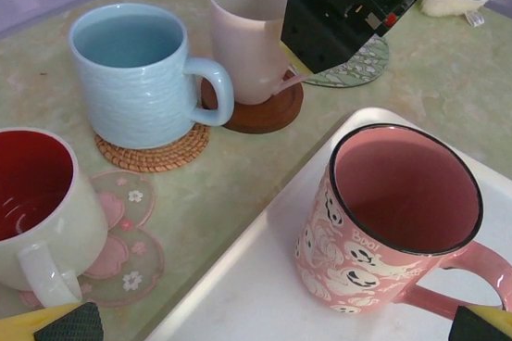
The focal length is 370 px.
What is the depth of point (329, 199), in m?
0.199
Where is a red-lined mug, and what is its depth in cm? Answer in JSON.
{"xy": [25, 209], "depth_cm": 27.5}
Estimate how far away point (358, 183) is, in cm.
24.8
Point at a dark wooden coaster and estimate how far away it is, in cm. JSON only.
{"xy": [270, 117], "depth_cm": 37.0}
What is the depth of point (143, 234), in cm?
29.1
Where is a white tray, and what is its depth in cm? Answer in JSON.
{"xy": [252, 334], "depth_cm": 25.7}
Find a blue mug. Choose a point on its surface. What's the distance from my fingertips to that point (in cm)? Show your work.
Where the fingertips would meet: pixel (274, 299), depth ≈ 9.5 cm
Blue mug: pixel (137, 70), depth ≈ 26.5 cm
Forward = object depth − fingertip depth = 26.5 − 9.5 = 17.0 cm
Right of the fingertips ≈ -9.8 cm
Down from the fingertips ≈ -11.4 cm
Distance = √(forward² + right² + down²) = √(17.0² + (-9.8)² + (-11.4)²) = 22.7 cm
